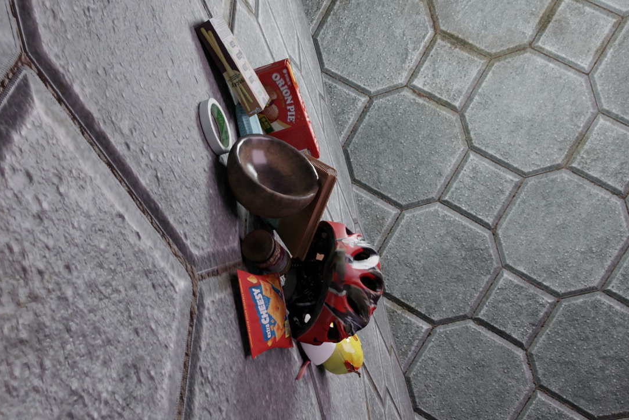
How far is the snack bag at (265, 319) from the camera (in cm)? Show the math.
Edge pixels: (238, 269), (254, 358)
Actual size ≈ 14.2 cm
Apparent size = sqrt((254 - 238)^2 + (358 - 269)^2) = 90 px
Focal length ≈ 530 px
Depth = focal length * actual size / apparent size = 530 * 14.2 / 90 = 83.6 cm
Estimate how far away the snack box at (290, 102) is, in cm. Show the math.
Edge pixels: (282, 59), (316, 158)
Actual size ≈ 23.9 cm
Apparent size = sqrt((316 - 282)^2 + (158 - 59)^2) = 105 px
Depth = focal length * actual size / apparent size = 530 * 23.9 / 105 = 120.6 cm
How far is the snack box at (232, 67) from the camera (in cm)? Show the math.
Edge pixels: (207, 20), (260, 111)
Actual size ≈ 20.3 cm
Apparent size = sqrt((260 - 207)^2 + (111 - 20)^2) = 105 px
Depth = focal length * actual size / apparent size = 530 * 20.3 / 105 = 102.5 cm
